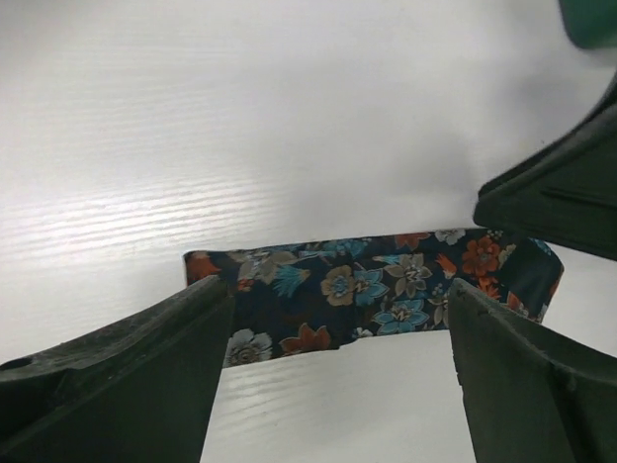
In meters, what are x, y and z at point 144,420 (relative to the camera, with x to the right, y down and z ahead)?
(-0.034, 0.040, 0.093)

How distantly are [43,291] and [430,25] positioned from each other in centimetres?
32.1

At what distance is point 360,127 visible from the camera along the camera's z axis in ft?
1.009

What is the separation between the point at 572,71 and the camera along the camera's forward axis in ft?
1.161

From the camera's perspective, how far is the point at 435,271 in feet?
0.982

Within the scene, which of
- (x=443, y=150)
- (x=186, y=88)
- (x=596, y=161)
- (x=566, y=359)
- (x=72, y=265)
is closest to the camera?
(x=566, y=359)

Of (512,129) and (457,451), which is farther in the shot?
(512,129)

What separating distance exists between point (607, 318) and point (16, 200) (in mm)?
439

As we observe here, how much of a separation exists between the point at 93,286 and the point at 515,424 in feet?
0.811

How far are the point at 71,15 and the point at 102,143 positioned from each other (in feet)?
0.260

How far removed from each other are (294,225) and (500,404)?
0.696 feet

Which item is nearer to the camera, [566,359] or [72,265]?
[566,359]

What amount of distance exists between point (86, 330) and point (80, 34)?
177 millimetres

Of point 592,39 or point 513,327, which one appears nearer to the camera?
point 513,327

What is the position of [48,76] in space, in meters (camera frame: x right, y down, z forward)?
(-0.152, -0.091, 0.268)

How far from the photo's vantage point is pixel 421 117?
319mm

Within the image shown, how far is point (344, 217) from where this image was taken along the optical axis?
29.9 cm

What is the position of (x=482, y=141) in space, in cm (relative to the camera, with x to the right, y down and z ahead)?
(13.7, -7.1, 32.8)

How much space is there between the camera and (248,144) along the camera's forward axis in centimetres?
29.0

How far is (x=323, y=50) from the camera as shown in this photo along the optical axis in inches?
12.05

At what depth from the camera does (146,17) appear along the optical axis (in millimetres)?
282

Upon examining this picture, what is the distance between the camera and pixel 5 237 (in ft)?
0.841

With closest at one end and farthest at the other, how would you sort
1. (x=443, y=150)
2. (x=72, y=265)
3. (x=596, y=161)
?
(x=596, y=161)
(x=72, y=265)
(x=443, y=150)
